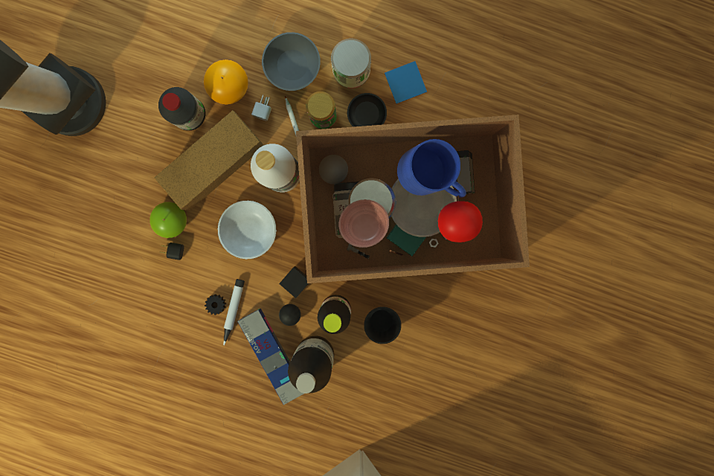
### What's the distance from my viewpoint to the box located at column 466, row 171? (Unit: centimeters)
It's roughly 151 centimetres from the lens.

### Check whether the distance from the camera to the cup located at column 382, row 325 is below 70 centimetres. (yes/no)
No

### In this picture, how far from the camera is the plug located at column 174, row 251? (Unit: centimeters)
156 centimetres.

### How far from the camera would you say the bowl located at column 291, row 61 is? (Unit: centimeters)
I'd estimate 158 centimetres.

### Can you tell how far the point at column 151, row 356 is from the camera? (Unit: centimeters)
Its depth is about 159 centimetres.

